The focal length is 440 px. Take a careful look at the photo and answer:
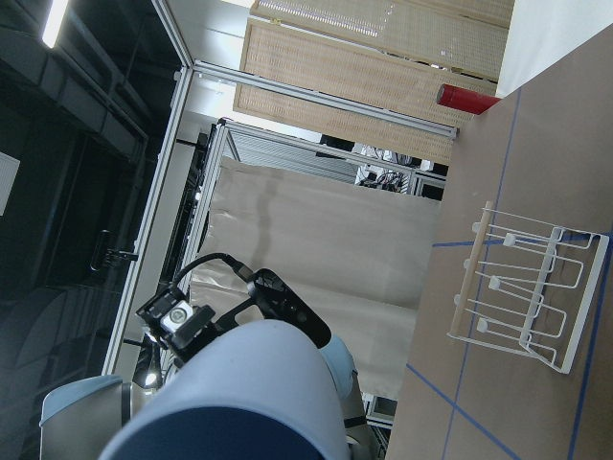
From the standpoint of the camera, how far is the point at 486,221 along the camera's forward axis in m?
0.74

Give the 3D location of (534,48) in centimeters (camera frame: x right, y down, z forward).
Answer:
(66.5, -52.5, 128.4)

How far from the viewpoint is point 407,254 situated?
2.02m

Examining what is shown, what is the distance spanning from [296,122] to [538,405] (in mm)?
1494

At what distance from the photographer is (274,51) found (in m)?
1.86

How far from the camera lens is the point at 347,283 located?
201.0cm

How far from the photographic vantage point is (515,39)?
1432 mm

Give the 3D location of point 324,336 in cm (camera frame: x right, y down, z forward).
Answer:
(1.5, 9.3, 37.8)

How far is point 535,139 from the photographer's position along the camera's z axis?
975 mm

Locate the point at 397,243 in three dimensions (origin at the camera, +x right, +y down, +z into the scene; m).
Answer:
(0.413, 0.071, 2.026)

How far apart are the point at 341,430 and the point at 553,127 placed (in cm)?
97.2

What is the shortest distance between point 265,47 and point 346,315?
1209mm

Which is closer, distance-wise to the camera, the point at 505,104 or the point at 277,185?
the point at 505,104

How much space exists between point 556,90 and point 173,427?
40.96 inches

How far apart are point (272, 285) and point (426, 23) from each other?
1.91 meters

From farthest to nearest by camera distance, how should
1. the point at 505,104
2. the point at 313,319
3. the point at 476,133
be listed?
1. the point at 476,133
2. the point at 505,104
3. the point at 313,319

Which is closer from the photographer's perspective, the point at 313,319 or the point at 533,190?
the point at 313,319

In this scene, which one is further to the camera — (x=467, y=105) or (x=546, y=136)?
(x=467, y=105)

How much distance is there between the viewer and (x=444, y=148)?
193.9 centimetres

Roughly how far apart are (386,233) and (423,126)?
67.8cm

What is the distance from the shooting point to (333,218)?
79.98 inches

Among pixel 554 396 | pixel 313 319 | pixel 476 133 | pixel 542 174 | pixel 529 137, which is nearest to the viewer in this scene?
pixel 313 319

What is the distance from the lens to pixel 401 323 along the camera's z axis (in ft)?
6.50
